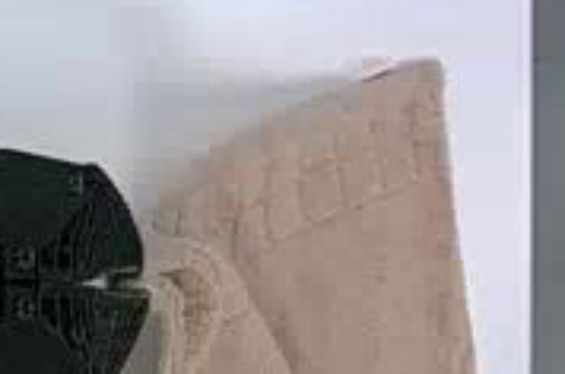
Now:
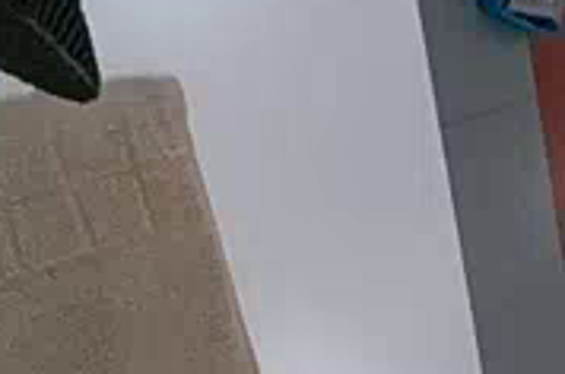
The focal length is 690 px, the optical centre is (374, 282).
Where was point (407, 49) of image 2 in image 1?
[518, 0]
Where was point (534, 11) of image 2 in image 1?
out of view
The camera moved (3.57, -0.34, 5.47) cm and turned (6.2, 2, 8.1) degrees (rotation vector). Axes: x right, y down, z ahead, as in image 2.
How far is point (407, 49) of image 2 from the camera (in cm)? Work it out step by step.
Same point in image 1: (518, 0)
Lens distortion: small
Without the rotation = (518, 0) rotated by (-6.2, -2, -8.1) degrees = (454, 70)
Shift in x = 454 - 407 = 47 px
Pixels from centre = 454 - 374 = 80 px
Depth = (focal length × move right - pixels from centre × move ahead) / shift = (690 × 3.57 - 80 × 5.47) / 47 = (2463.3 - 437.6) / 47 = 2025.7 / 47 = 43.1 cm
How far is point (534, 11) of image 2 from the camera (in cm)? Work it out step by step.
Same point in image 1: out of view, so can't triangulate
Depth ≈ 187.4 cm
